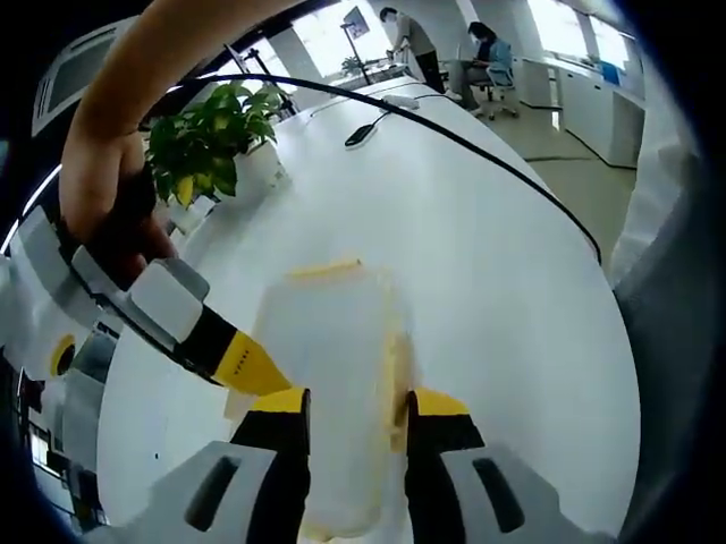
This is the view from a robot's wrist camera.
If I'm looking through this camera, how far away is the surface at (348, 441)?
16.1 centimeters

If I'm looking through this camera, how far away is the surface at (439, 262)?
22.8 centimeters

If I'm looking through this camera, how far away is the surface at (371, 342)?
20.7 centimeters

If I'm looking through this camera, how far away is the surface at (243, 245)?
40.9 centimeters

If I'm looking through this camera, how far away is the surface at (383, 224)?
29.0 centimeters

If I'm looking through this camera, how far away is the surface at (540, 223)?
20.2 centimeters

